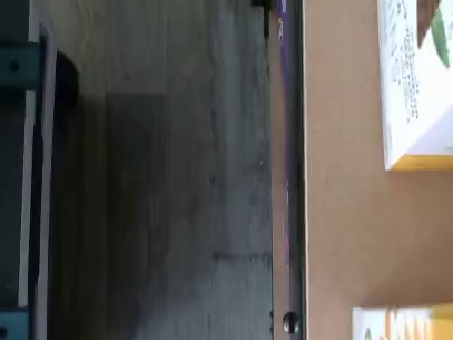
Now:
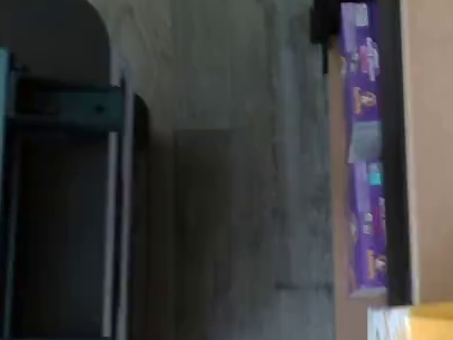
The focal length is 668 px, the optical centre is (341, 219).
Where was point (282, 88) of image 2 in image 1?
[221, 51]
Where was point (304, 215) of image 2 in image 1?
[243, 184]
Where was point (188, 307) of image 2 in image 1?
[121, 276]
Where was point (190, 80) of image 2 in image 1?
[124, 41]
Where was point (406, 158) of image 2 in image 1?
[304, 111]
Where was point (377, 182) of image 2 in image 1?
hidden
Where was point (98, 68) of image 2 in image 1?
[14, 22]
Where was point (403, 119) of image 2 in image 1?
[301, 69]
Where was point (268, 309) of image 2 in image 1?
[205, 279]
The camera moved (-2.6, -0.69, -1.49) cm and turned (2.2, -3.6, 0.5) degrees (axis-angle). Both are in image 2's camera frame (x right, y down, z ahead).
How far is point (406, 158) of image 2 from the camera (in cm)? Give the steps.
Same point in image 1: (304, 111)
Lens distortion: small
Corrected for the turn = (304, 111) rotated by (-2.2, 3.6, -0.5) degrees = (345, 137)
Shift in x = 345 - 406 = -61 px
Pixels from centre = 345 - 341 = 4 px
Depth = (focal length * move right - pixels from centre * move ahead) / shift = (668 * (-2.6) - 4 * (-1.49)) / (-61) = (-1736.8 - (-5.96)) / (-61) = -1730.84 / (-61) = 28.4 cm
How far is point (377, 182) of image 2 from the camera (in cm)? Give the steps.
Same point in image 1: hidden, so can't triangulate
Depth ≈ 72.8 cm
